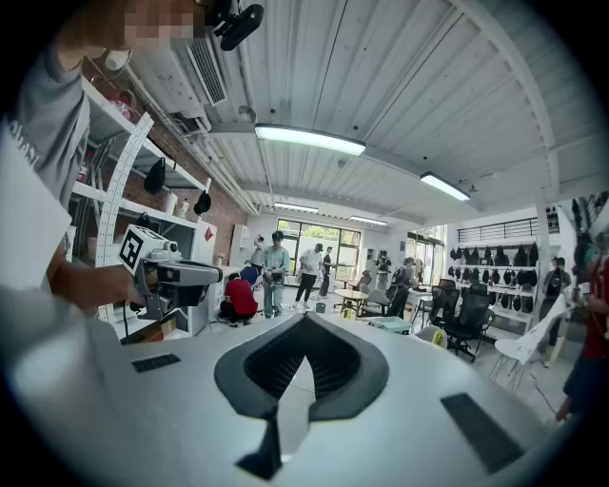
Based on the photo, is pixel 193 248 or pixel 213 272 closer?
pixel 213 272

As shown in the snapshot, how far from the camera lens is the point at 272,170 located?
2.776m

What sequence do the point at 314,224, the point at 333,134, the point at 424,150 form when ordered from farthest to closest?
the point at 314,224 → the point at 424,150 → the point at 333,134

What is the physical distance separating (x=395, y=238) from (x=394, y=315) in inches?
162.45

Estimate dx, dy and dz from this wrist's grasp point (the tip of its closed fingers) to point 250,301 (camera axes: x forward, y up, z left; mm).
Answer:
(2022, -875, 865)

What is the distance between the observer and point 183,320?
1291 millimetres

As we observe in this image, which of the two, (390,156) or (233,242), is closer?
(390,156)

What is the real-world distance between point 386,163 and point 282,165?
6.043 ft

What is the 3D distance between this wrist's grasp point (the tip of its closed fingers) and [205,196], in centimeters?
173.6

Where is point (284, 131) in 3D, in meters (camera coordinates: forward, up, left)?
(1.271, 1.152, 0.213)

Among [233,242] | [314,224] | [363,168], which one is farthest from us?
[314,224]

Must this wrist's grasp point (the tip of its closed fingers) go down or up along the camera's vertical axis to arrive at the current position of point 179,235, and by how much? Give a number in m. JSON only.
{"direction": "up", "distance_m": 0.140}

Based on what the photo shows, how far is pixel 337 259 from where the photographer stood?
4711 millimetres

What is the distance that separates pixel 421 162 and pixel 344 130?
51.55 inches

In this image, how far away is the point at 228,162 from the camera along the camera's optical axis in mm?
2493

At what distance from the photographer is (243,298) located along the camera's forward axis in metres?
2.071

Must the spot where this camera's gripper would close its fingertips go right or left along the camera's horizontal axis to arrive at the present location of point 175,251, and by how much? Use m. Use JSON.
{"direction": "left", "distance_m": 0.244}

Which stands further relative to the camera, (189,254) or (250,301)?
(250,301)

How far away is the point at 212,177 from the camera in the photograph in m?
2.456

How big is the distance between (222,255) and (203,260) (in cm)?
166.7

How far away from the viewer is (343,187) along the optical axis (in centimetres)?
313.5

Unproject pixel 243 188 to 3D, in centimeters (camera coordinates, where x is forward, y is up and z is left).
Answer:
(335.9, 136.9, 157.7)

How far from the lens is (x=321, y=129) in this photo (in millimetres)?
1588

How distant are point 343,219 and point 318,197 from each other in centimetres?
155.6

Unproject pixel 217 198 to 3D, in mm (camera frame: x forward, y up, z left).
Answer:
(2841, 991, 1954)

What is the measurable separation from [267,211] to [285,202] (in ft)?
2.772

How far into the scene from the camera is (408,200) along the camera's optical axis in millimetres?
3027
